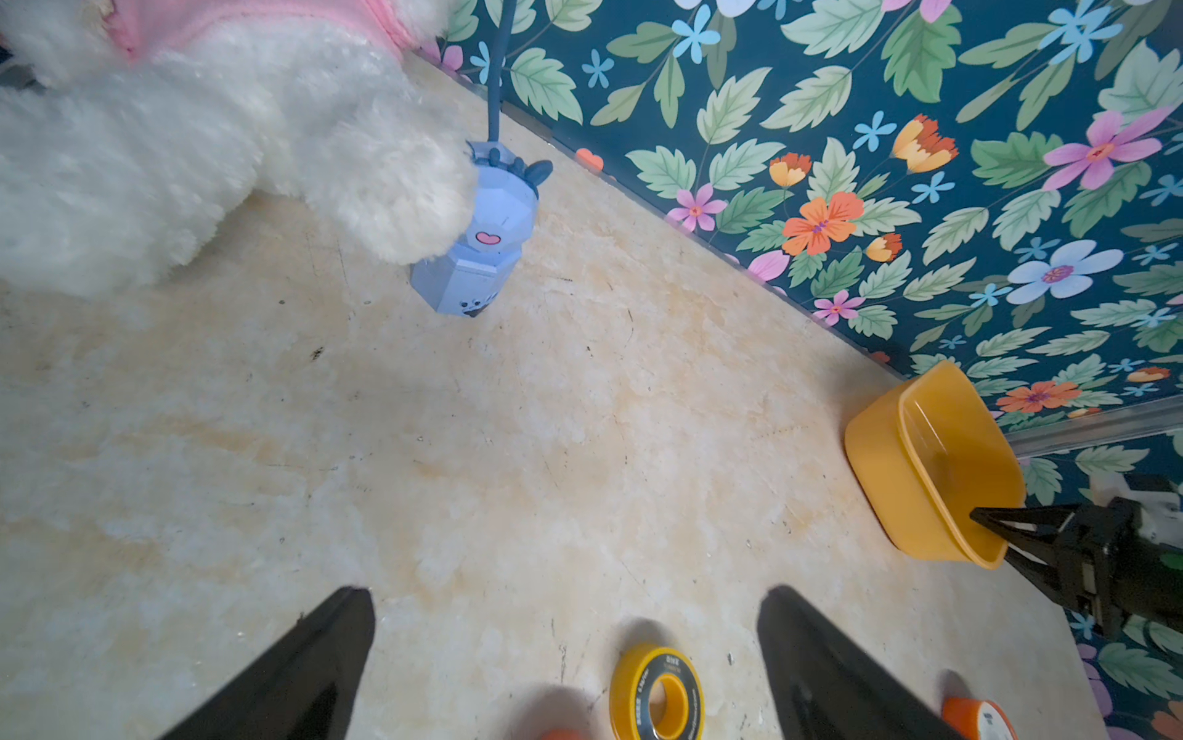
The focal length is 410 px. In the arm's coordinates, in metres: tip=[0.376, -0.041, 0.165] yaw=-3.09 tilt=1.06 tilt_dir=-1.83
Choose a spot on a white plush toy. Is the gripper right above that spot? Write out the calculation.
White plush toy: at (203, 101)
Going straight down, the gripper lands at: (431, 614)
Error right in the image: about -0.142 m
Error up in the image: about 0.182 m
Image right, in the arm's axes = (cos(yaw), sin(yaw)) = (cos(-3.09), sin(-3.09)) = (-0.999, -0.052)
Image up, in the arm's axes = (-sin(yaw), cos(yaw)) = (0.052, -0.999)
Move = error right * image right + error up * image up = -0.142 * (-0.999, -0.052) + 0.182 * (0.052, -0.999) = (0.151, -0.174) m
Target = tip + move = (0.376, -0.041) + (0.151, -0.174) = (0.527, -0.215) m
Length of the move = sqrt(0.151^2 + (-0.174)^2) = 0.230 m
Lined up (within 0.02 m)? 0.230 >= 0.02, so no
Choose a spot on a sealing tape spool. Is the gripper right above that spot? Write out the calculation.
Sealing tape spool: at (650, 666)
Going straight down, the gripper lands at: (431, 614)
Error right in the image: about 0.125 m
Error up in the image: about -0.025 m
Image right, in the arm's axes = (cos(yaw), sin(yaw)) = (cos(-3.09), sin(-3.09)) = (-0.999, -0.052)
Image up, in the arm's axes = (-sin(yaw), cos(yaw)) = (0.052, -0.999)
Move = error right * image right + error up * image up = 0.125 * (-0.999, -0.052) + (-0.025) * (0.052, -0.999) = (-0.126, 0.018) m
Target = tip + move = (0.376, -0.041) + (-0.126, 0.018) = (0.250, -0.023) m
Length of the move = sqrt((-0.126)^2 + 0.018^2) = 0.127 m
Lined up (within 0.02 m)? 0.127 >= 0.02, so no
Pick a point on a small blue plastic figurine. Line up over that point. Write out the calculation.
Small blue plastic figurine: at (458, 281)
Going straight down, the gripper lands at: (431, 614)
Error right in the image: about -0.020 m, ignoring height (the point only appears right of the landing spot because of the viewpoint)
Error up in the image: about 0.164 m
Image right, in the arm's axes = (cos(yaw), sin(yaw)) = (cos(-3.09), sin(-3.09)) = (-0.999, -0.052)
Image up, in the arm's axes = (-sin(yaw), cos(yaw)) = (0.052, -0.999)
Move = error right * image right + error up * image up = -0.020 * (-0.999, -0.052) + 0.164 * (0.052, -0.999) = (0.029, -0.163) m
Target = tip + move = (0.376, -0.041) + (0.029, -0.163) = (0.405, -0.204) m
Length of the move = sqrt(0.029^2 + (-0.163)^2) = 0.166 m
Lined up already (within 0.02 m)? 0.166 >= 0.02, so no
